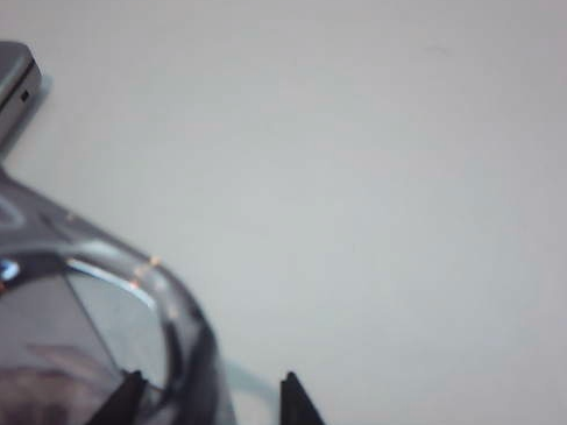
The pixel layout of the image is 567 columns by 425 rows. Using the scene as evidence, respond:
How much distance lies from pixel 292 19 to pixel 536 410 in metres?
0.186

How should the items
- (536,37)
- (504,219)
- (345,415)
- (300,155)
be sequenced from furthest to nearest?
(536,37)
(300,155)
(504,219)
(345,415)

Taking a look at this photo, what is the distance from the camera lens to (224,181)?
190 mm

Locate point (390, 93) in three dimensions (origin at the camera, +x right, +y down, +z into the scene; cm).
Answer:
(4.3, -4.7, 21.0)

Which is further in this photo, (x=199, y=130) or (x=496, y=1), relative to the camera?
(x=496, y=1)

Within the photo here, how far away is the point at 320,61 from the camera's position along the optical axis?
0.225 metres

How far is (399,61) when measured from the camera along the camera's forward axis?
22.1cm

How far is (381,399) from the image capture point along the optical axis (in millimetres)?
142

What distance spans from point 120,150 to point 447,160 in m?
0.122

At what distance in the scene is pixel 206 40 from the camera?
0.788ft

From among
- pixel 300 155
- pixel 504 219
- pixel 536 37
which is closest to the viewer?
pixel 504 219

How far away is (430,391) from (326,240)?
2.11 inches

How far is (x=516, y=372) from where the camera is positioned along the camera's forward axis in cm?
14.4

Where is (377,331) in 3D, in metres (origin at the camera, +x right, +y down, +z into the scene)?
(0.027, 0.034, 0.153)

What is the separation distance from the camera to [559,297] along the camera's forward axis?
15.5 cm

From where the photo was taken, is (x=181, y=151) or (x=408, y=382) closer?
(x=408, y=382)

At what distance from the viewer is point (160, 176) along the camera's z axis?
0.634 feet

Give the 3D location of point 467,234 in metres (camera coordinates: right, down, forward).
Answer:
(0.058, 0.007, 0.170)

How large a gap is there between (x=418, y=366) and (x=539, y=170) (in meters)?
0.083

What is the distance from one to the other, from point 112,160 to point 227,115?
48 millimetres

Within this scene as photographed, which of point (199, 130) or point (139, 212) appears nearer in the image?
point (139, 212)

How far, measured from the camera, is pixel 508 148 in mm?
189
